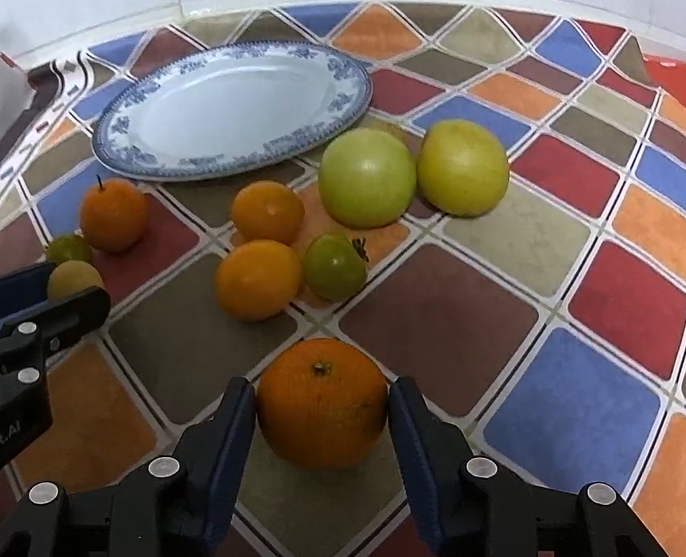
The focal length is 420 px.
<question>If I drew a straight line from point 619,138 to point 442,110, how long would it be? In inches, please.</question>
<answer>6.1 inches</answer>
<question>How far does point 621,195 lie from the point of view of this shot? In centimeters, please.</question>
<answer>23.2 centimeters</answer>
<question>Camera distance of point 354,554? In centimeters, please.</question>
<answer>12.1 centimeters</answer>
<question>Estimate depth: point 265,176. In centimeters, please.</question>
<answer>24.3 centimeters</answer>
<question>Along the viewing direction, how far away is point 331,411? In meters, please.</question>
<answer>0.107 meters</answer>
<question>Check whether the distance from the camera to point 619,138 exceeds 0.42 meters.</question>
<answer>No</answer>
